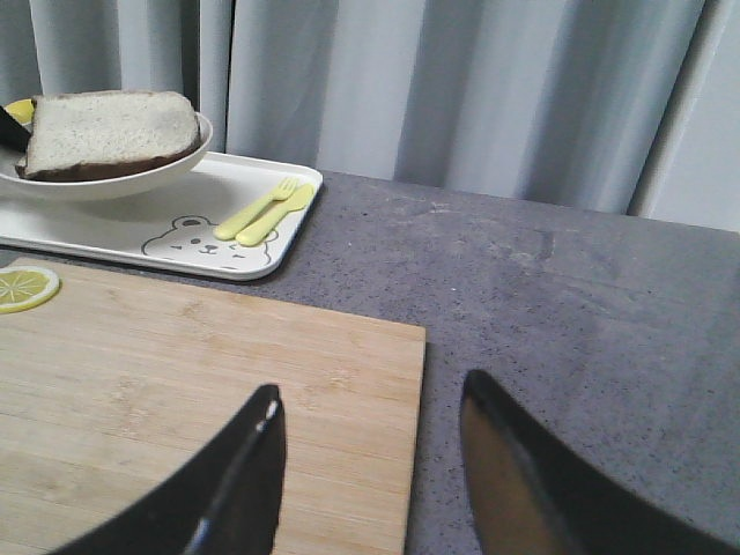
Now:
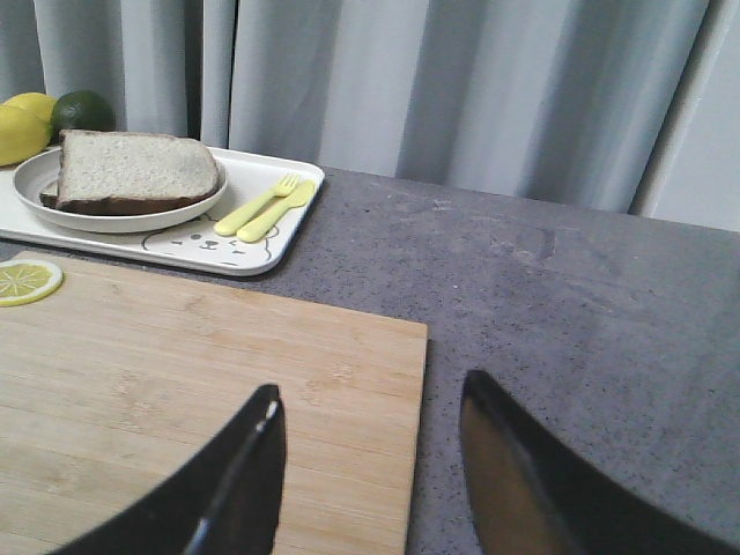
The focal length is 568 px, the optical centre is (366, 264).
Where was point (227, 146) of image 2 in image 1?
[224, 150]
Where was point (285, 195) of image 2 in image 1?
[283, 199]
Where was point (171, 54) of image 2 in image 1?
[168, 59]
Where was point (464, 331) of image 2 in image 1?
[462, 333]
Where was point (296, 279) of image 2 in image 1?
[294, 283]
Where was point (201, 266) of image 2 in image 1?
[199, 270]
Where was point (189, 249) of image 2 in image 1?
[188, 253]
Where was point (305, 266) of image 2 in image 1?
[303, 270]
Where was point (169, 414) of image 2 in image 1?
[166, 420]
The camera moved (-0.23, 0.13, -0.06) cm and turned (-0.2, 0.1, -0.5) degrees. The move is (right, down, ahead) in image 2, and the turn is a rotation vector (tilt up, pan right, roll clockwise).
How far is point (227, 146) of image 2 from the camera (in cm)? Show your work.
Match in image 1: (224, 150)
Lens distortion: small
Corrected for the turn = (224, 150) rotated by (0.2, -0.1, 0.5) degrees = (224, 147)
Disparity in x = 224 − 227 = -3 px, too small to triangulate
Depth ≈ 76.0 cm
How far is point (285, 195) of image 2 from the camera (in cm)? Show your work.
Match in image 1: (283, 199)
Lens distortion: small
Corrected for the turn = (283, 199) rotated by (0.2, -0.1, 0.5) degrees = (283, 196)
Disparity in x = 283 − 285 = -2 px, too small to triangulate
Depth ≈ 62.8 cm
